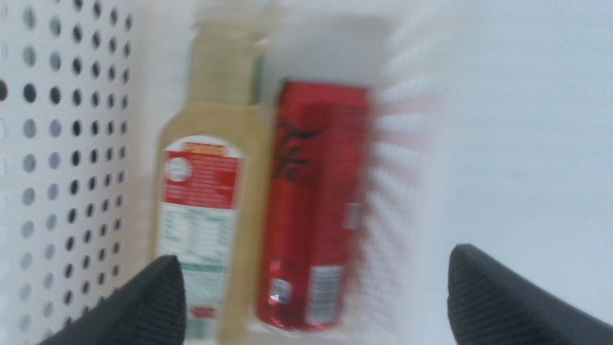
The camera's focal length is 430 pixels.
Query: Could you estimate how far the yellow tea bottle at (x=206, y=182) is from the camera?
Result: Approx. 8.7 inches
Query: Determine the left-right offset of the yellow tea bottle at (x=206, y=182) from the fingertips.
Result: 2.2 inches left
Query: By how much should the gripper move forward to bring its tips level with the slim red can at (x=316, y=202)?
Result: Approx. 4.8 inches
